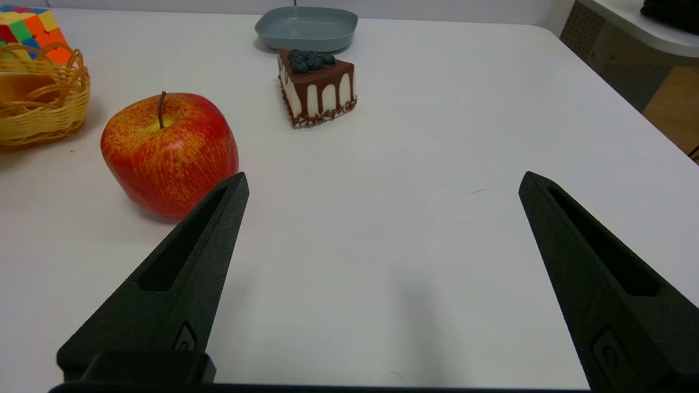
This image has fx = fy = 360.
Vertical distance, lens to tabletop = 18.3 cm
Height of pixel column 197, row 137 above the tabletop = 6.2 cm
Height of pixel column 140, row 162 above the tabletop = 5.8 cm
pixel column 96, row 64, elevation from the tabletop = 0.0 cm
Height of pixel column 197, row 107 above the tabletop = 6.9 cm
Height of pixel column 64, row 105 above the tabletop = 3.7 cm
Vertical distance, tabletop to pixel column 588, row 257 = 11.9 cm
